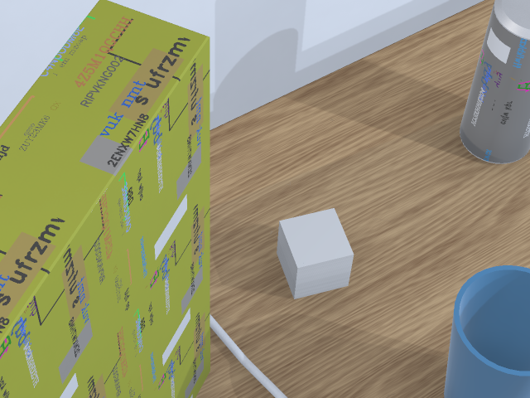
Please tell me the depth of the block seen at (314, 253) as seen from the camera.
around 72.5 cm

Work out how far the spot at pixel (280, 381) is from the camera's viewpoint.
around 71.3 cm

When you look at this picture and think about how far things are from the camera, which would you say is nearer, the spot at pixel (381, 294) or the spot at pixel (50, 91)?
the spot at pixel (50, 91)

Give the depth of the spot at pixel (522, 300) relative to the camera.
around 66.8 cm

